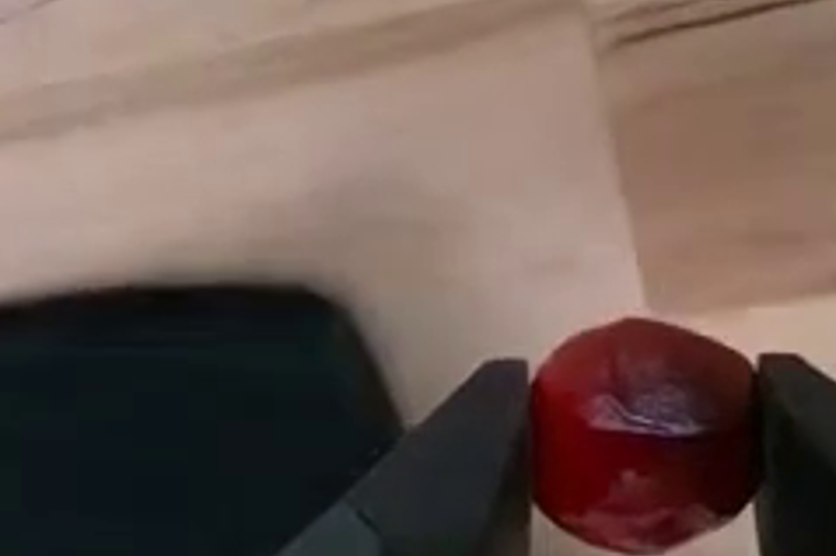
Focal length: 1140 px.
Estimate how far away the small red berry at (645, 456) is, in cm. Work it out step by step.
Actual span: about 2.1 cm
Edges: (645, 319), (645, 554)
Span in the image = 554 - 319 = 235 px
Depth = focal length * actual span / span in the image = 1140 * 2.1 / 235 = 10.2 cm
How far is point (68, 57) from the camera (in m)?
0.133
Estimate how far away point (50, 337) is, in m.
0.144
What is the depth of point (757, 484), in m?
0.099
